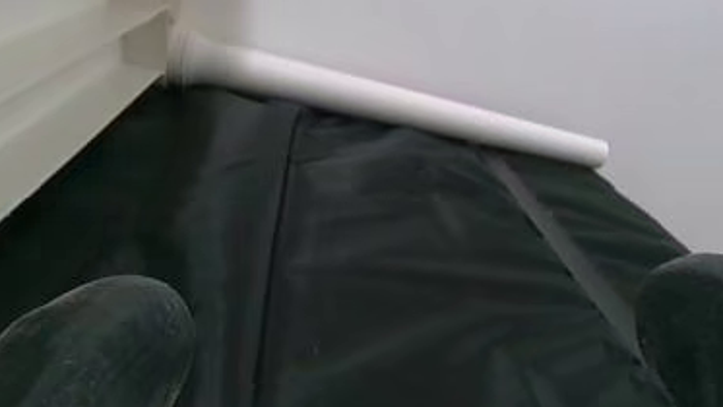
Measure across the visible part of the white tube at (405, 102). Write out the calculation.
Real span ≈ 35.2 cm
Endpoints: (172, 55), (605, 143)
Span in the image = sqrt((605 - 172)^2 + (143 - 55)^2) = 442 px
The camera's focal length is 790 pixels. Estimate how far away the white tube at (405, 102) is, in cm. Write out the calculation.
Distance = focal length * real span / span in the image = 790 * 35.2 / 442 = 62.9 cm
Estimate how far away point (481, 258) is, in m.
0.410
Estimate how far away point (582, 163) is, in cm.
63.7
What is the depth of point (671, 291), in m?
0.095
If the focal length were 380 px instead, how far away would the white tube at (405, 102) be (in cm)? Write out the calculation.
Distance = focal length * real span / span in the image = 380 * 35.2 / 442 = 30.3 cm
